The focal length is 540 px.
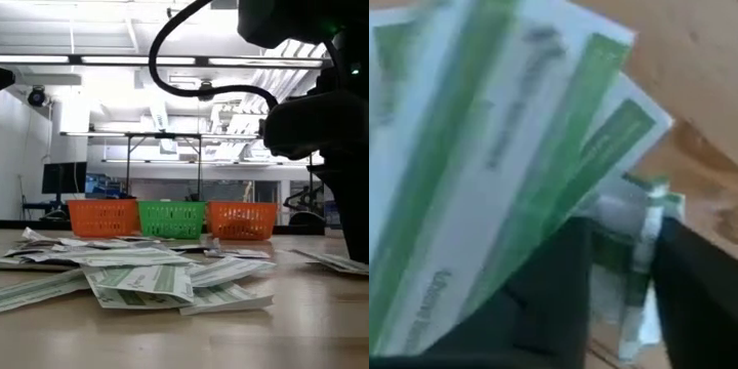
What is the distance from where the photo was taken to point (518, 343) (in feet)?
0.202

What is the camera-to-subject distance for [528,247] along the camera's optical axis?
96 mm

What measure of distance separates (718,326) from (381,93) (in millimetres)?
62

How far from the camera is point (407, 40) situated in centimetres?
8.4

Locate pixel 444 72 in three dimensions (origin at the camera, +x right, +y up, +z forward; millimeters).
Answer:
(-18, 18, 87)

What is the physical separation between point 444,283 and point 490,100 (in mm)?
35

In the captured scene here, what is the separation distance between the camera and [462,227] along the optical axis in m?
0.095

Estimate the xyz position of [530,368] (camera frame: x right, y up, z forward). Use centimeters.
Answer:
(-0.2, -1.5, 4.5)

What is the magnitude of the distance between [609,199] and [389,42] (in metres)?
0.044

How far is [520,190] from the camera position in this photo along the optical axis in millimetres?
94

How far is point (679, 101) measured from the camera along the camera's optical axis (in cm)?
8.4

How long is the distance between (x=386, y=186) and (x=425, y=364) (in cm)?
6.1

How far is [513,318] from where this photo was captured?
6.7cm

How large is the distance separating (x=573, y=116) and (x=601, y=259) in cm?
2.6

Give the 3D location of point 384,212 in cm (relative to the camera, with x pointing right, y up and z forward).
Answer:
(-2.9, -0.5, 9.5)

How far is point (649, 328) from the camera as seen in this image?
0.099m

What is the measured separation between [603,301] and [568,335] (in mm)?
32

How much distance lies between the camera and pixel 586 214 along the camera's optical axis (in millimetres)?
94
